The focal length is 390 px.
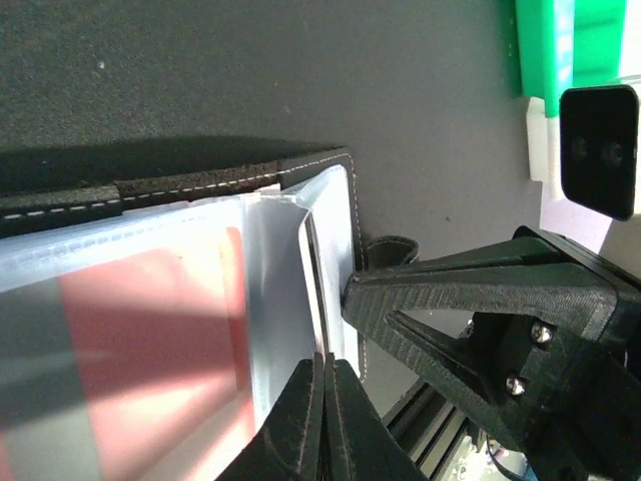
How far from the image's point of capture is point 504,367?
134mm

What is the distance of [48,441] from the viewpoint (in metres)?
0.07

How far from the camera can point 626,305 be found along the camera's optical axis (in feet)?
0.37

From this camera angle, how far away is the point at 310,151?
0.441 feet

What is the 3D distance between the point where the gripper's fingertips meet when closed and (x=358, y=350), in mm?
70

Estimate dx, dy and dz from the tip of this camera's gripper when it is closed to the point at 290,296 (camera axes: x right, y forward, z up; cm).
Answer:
(-0.9, 1.8, 1.8)

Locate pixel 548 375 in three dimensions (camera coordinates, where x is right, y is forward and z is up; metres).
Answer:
(0.070, 0.121, -0.041)

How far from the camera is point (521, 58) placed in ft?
1.19

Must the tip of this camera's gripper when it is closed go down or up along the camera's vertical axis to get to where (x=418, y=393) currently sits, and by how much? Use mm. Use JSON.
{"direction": "down", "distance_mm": 68}

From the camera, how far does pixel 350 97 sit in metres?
0.15

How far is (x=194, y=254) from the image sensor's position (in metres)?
0.09

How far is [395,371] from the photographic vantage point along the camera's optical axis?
208mm

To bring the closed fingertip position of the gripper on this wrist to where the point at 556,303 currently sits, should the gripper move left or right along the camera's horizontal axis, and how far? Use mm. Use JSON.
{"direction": "right", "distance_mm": 69}

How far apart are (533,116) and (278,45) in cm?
37.6

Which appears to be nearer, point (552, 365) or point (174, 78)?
point (174, 78)

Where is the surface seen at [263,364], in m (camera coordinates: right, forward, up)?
(-0.016, 0.112, -0.034)

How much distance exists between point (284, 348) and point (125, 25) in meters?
0.09

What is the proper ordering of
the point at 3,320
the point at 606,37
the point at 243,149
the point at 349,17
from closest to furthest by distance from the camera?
the point at 3,320 → the point at 243,149 → the point at 349,17 → the point at 606,37

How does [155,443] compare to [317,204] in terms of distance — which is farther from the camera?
[317,204]

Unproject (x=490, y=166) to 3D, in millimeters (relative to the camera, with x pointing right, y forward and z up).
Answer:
(138, 320, 62)

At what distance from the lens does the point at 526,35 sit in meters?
0.34

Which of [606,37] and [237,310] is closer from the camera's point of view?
[237,310]

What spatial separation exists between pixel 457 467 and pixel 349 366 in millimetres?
290

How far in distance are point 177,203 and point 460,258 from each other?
0.10 meters

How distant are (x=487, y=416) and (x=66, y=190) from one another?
13.8 cm

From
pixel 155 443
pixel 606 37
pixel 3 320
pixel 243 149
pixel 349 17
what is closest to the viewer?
pixel 3 320

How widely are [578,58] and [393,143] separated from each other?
1.152 feet
